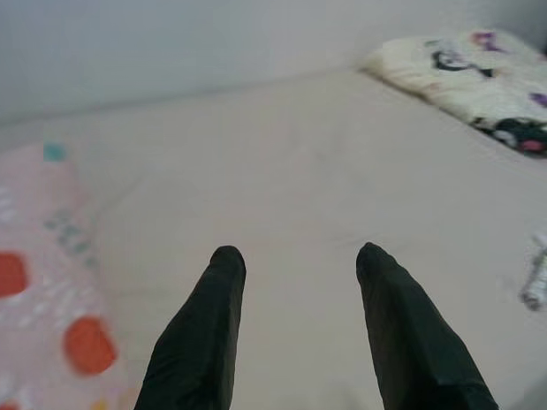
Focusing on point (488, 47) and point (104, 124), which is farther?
point (488, 47)

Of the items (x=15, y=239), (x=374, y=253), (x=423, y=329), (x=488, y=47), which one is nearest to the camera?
(x=423, y=329)

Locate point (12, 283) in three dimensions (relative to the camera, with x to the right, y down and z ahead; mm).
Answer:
(-239, 72, 326)

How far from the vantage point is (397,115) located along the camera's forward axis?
0.88 metres

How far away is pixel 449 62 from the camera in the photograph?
1.03 meters

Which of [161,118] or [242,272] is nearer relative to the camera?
[242,272]

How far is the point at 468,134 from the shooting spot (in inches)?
33.25

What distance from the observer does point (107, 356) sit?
1.086 feet

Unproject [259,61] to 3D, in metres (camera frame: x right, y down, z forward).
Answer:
(-0.036, -0.368, 0.916)

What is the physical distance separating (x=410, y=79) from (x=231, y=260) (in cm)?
100.5

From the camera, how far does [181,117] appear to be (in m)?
0.81

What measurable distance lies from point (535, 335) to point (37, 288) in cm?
59.2

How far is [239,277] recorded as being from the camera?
0.297ft

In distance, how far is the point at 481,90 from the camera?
891 millimetres

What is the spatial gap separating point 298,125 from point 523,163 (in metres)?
0.50

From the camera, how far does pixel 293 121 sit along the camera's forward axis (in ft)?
2.73

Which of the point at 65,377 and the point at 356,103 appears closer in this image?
the point at 65,377

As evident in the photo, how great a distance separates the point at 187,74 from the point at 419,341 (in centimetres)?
89.4

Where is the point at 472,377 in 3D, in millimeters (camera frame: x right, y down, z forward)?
(34, 29, 61)

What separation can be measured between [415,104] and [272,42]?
400 mm

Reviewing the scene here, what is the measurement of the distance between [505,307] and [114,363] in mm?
501

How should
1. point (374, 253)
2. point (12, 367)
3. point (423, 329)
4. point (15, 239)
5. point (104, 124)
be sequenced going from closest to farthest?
point (423, 329)
point (374, 253)
point (12, 367)
point (15, 239)
point (104, 124)

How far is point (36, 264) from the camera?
0.35 meters
